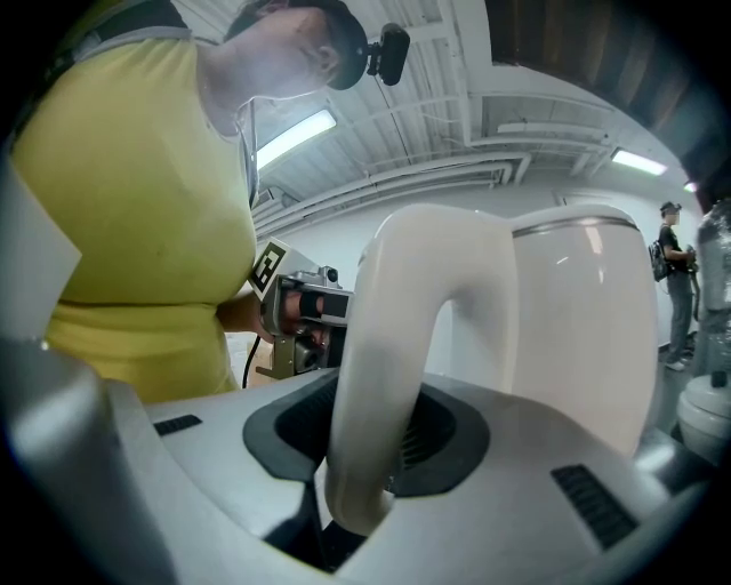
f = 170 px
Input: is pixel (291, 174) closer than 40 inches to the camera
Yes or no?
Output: No
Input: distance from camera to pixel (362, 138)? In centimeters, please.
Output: 164.6 centimeters
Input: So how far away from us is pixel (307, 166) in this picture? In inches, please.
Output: 81.1 inches
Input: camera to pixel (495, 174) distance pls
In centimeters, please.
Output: 157.9 centimeters
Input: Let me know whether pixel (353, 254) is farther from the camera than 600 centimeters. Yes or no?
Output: No
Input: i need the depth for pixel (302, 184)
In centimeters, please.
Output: 243.2 centimeters
